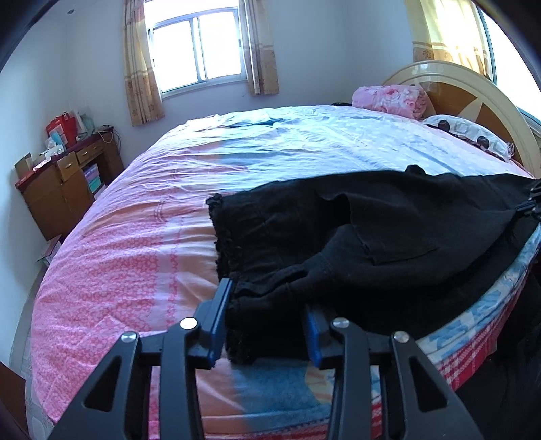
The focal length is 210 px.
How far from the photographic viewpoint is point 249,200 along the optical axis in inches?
7.13

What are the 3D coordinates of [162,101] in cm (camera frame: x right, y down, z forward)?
(-110.4, -140.5, 172.0)

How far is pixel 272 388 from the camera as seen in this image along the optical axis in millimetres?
112

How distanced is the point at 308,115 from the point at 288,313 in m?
1.008

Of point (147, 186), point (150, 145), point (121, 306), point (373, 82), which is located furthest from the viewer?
point (150, 145)

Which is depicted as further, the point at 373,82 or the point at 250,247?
the point at 373,82

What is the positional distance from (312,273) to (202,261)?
4.82 inches

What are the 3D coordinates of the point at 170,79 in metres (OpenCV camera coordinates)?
(-1.044, -1.675, 1.652)

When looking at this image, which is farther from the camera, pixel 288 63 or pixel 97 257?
pixel 288 63

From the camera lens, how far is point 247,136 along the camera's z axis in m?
0.547

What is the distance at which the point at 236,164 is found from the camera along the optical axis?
1.230 ft

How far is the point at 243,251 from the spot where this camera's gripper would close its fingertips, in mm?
38

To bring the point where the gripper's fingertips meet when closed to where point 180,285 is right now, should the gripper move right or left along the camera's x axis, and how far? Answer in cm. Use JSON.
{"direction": "left", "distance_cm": 7.5}

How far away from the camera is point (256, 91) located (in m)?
1.772

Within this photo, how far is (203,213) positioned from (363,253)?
19.0 centimetres

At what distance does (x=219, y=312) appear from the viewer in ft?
0.282

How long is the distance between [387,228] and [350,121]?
765mm

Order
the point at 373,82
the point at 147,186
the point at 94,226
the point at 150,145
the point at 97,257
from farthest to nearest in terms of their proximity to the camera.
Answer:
the point at 150,145, the point at 373,82, the point at 147,186, the point at 94,226, the point at 97,257

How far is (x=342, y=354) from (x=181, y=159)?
0.441 m

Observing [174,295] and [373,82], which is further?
[373,82]

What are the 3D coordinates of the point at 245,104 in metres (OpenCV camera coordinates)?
(-0.205, -1.384, 1.949)

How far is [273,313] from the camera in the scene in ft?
0.314

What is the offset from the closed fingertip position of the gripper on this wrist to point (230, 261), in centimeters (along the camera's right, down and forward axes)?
(-2.6, -1.2, 2.6)

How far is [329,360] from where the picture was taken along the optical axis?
0.063 m

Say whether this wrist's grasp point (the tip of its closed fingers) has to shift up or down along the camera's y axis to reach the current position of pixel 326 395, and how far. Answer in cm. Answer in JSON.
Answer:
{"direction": "down", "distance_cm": 7.7}

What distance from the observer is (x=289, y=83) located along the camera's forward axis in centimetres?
188.8

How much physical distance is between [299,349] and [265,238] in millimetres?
88
